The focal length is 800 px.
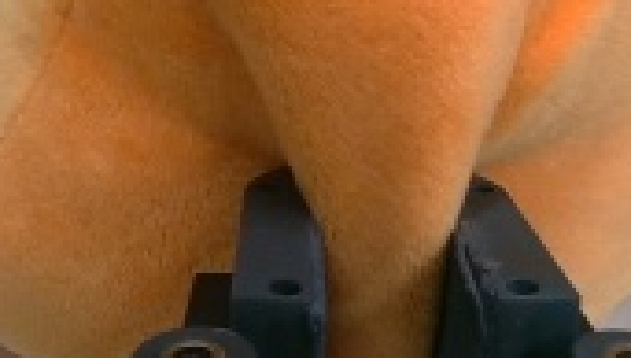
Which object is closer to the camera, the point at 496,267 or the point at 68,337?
the point at 496,267

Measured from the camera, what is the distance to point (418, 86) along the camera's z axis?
3.26 inches

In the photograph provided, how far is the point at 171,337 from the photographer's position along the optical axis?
0.071 meters

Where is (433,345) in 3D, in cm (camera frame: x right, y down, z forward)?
(1.4, 2.0, 9.5)

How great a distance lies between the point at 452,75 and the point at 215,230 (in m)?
0.036

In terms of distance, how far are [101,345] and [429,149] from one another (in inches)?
2.08

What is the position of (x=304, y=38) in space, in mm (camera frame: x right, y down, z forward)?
(-1, -14, 83)

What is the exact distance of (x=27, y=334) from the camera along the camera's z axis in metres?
0.110

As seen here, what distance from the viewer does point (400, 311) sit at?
9.4 cm

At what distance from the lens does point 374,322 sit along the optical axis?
9.4 centimetres

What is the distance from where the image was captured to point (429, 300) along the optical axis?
0.093m

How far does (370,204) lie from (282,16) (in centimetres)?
2.2

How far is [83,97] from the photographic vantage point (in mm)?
97

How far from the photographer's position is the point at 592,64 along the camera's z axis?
9.6cm

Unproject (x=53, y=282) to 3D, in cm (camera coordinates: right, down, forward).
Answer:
(-3.4, 1.3, 10.2)

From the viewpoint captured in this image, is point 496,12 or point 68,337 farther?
point 68,337

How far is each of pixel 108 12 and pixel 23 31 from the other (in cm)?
1.2

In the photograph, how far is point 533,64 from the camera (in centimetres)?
9.3

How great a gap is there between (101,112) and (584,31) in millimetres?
58
